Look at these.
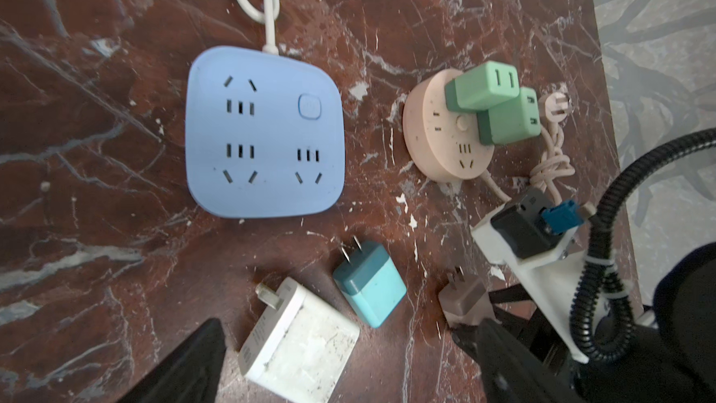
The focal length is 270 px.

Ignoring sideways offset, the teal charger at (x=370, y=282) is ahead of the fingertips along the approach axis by 8.5 centimeters.
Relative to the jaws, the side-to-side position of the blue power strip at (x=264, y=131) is 5.3 centimeters left.
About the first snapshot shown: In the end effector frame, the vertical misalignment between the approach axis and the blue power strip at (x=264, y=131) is 3.7 centimeters up.
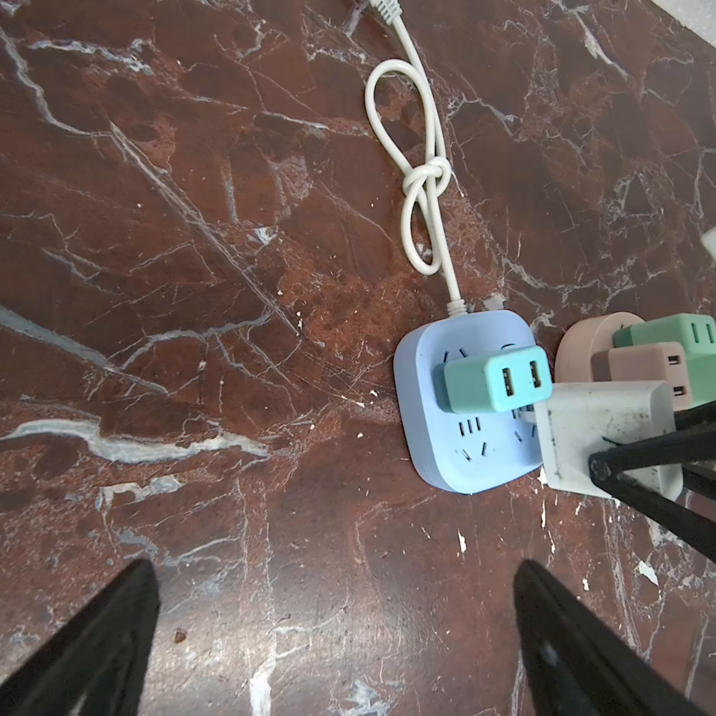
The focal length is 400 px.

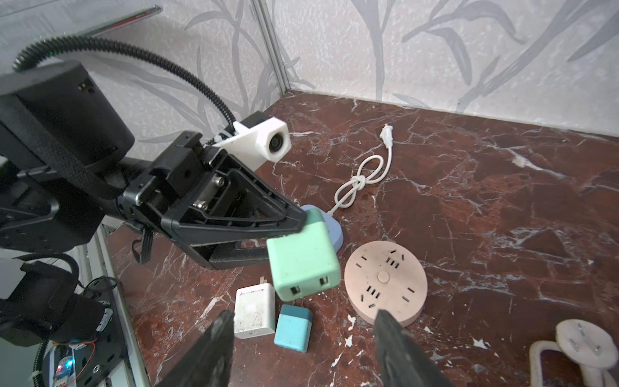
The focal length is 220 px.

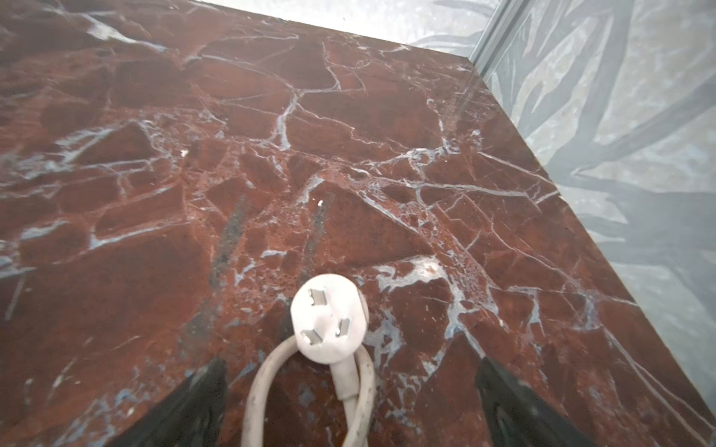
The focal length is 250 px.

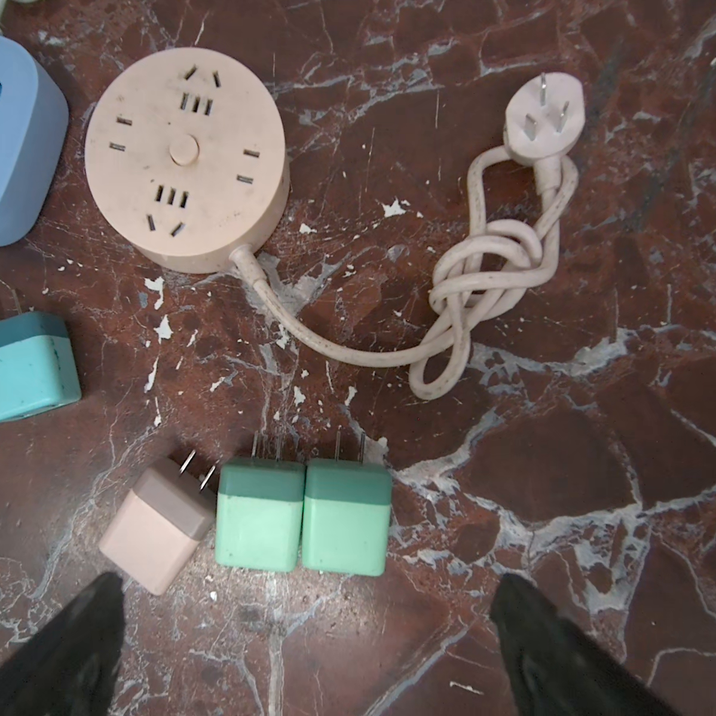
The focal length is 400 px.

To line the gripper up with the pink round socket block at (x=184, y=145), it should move 5.7 centimeters left and 8.7 centimeters up.
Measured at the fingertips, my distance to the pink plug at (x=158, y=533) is 12.2 centimeters.
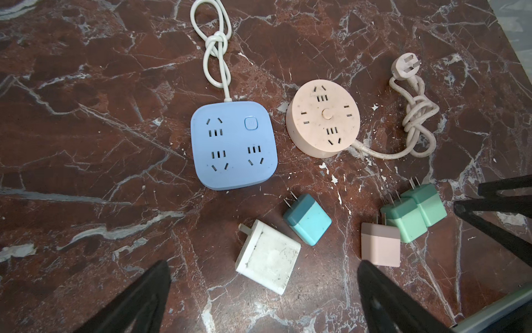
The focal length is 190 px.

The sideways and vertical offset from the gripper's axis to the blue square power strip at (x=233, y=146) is 3.4 centimeters left and 0.8 centimeters up.
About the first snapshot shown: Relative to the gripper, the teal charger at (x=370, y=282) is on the right.
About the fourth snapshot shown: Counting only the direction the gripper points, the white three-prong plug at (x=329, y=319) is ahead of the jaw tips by 2.1 centimeters.
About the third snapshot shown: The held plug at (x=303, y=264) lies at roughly 12.8 centimeters from the camera.
